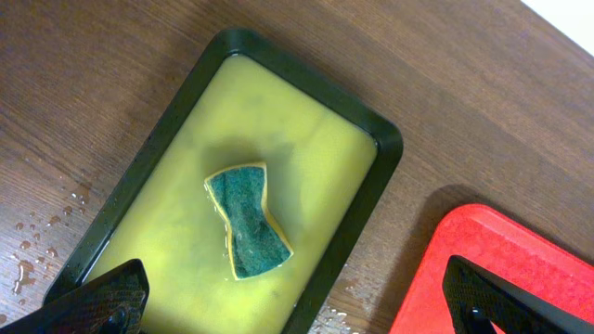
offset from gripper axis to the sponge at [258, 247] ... left by 3.2 centimeters, down by 9.6 centimeters
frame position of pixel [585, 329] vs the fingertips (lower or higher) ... lower
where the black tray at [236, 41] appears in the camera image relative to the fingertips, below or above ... above
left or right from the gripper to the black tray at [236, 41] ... left
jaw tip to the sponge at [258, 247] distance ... 15.9 centimeters
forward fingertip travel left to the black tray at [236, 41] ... 21.3 centimeters
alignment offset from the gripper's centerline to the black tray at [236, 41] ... left by 5.4 centimeters, up by 5.6 centimeters
